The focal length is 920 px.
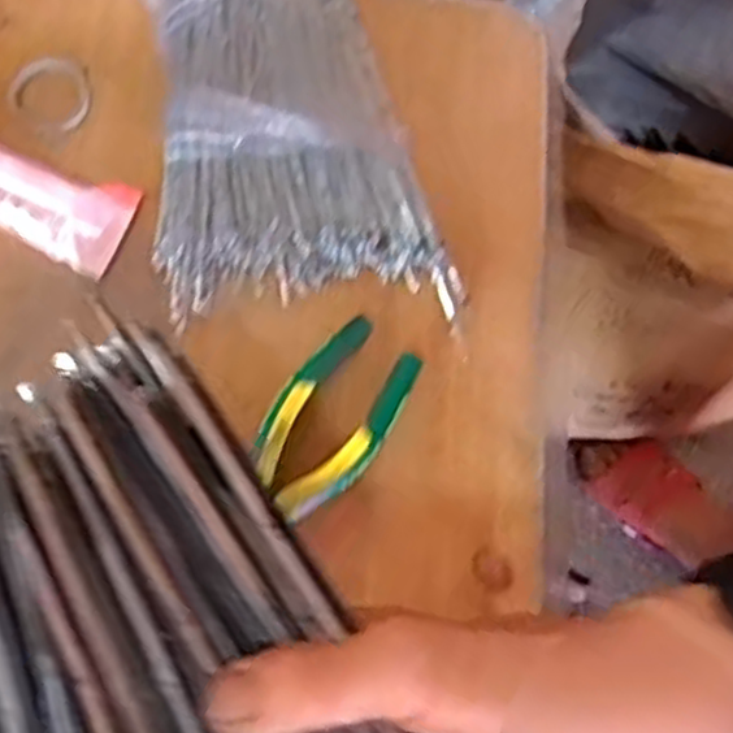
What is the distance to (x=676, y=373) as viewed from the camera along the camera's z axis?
95.4cm

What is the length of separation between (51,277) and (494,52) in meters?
0.300

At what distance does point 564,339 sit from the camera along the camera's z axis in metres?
0.915

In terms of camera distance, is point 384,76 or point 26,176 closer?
point 26,176

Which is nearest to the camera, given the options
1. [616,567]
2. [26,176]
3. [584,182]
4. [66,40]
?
[26,176]

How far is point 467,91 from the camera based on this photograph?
539 mm

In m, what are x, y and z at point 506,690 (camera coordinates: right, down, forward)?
(0.037, 0.087, 0.273)

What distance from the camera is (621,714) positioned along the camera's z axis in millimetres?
275

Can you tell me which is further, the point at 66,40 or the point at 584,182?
the point at 584,182

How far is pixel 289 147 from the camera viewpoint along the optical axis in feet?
1.610

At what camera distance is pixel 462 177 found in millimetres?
523

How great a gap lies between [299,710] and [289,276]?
10.62 inches

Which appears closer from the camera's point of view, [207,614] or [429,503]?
[207,614]

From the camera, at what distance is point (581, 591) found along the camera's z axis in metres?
1.099

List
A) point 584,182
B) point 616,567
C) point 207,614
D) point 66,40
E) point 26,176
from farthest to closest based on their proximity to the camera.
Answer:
1. point 616,567
2. point 584,182
3. point 66,40
4. point 26,176
5. point 207,614

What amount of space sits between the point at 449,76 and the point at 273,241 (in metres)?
0.158

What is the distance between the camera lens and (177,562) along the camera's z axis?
0.286 m

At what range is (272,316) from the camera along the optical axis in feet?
1.628

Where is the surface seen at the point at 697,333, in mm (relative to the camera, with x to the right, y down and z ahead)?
(301, -35, 882)

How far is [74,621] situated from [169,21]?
0.363 m

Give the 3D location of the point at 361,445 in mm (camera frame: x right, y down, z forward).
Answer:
(-4, 37, 469)

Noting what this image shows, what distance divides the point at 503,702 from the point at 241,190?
304 mm

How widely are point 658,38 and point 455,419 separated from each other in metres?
0.586
